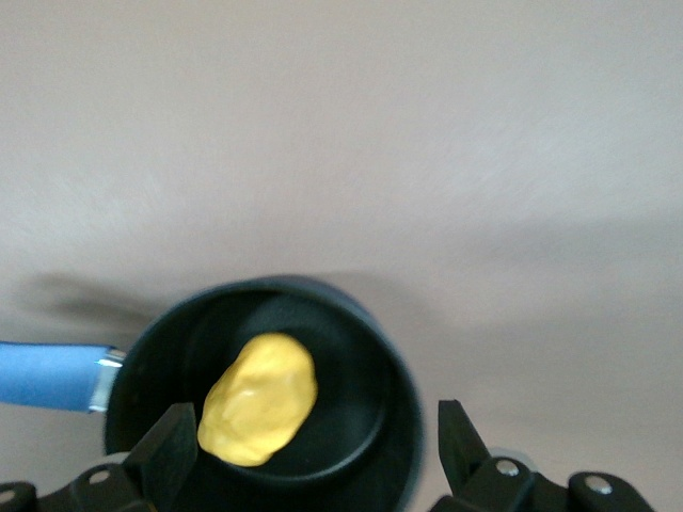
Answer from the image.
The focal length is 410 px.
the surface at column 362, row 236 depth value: 0.285 m.
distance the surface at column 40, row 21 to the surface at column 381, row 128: 0.242 m.
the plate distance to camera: No plate visible.
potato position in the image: column 259, row 399
